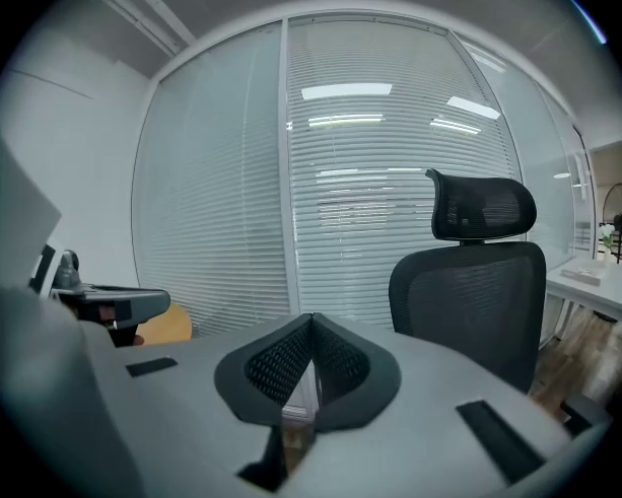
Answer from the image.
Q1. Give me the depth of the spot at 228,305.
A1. ~0.547m

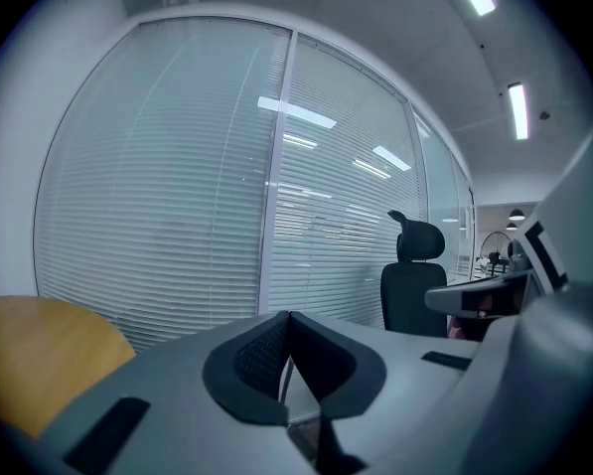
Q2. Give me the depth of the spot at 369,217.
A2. ~0.616m

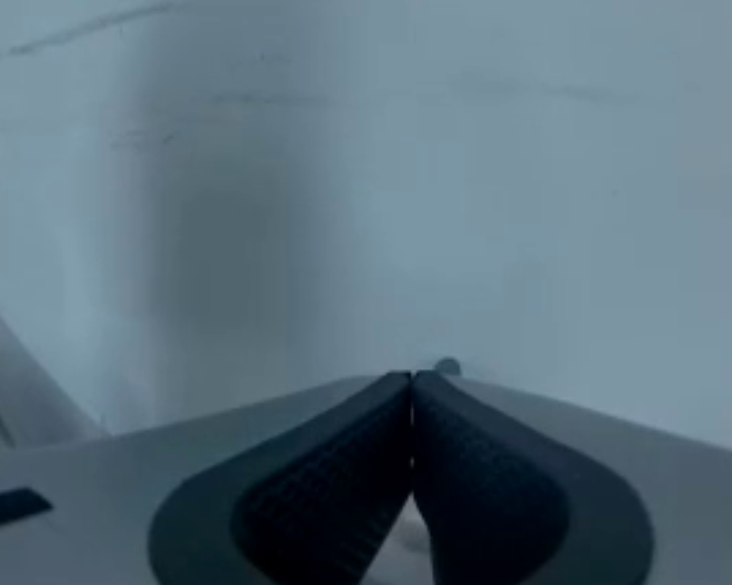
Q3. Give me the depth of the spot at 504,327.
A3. ~0.397m

